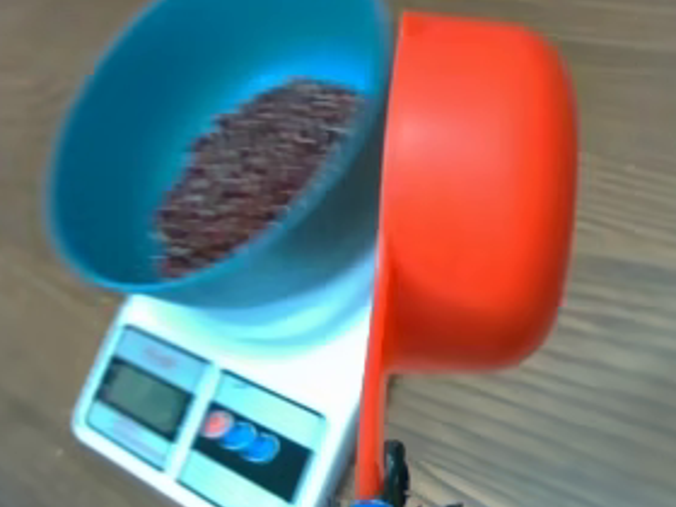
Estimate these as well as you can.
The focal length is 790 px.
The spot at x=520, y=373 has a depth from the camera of 0.32 metres.
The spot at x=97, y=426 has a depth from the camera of 0.40 metres.
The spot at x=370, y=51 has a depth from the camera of 0.35 metres.
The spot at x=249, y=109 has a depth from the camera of 0.41 metres.
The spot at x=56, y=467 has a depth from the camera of 0.42 metres.
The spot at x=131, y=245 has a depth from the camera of 0.37 metres.
